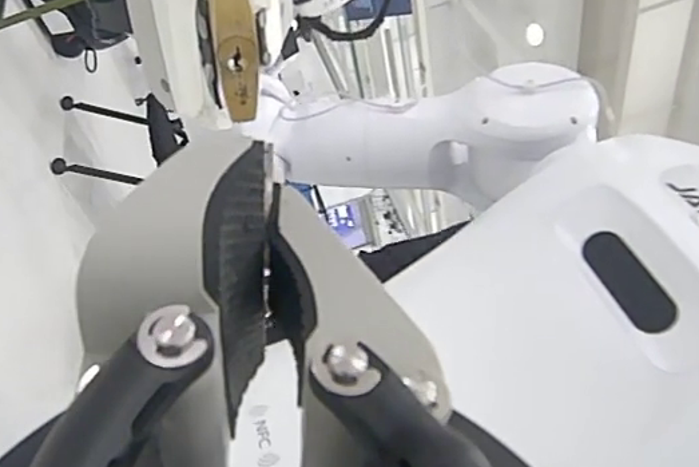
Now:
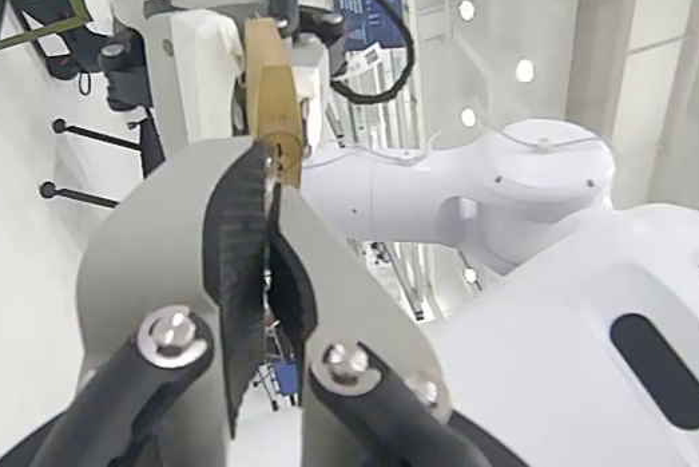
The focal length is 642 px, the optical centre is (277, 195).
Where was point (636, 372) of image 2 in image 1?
[605, 284]
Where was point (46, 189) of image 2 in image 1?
[56, 165]
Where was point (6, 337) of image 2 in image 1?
[24, 310]
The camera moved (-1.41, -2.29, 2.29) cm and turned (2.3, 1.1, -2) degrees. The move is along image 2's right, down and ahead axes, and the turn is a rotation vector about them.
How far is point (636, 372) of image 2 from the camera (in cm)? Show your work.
Same point in image 1: (605, 284)
Lens distortion: too large to triangulate
Depth by eye ~ 32.9 cm
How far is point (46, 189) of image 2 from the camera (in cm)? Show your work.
Same point in image 1: (56, 165)
Lens distortion: small
Without the rotation = (56, 165) rotated by (-2.3, -1.1, 2) degrees = (43, 183)
Shift in y = 183 - 189 = -6 px, too small to triangulate
Depth by eye ~ 232.8 cm
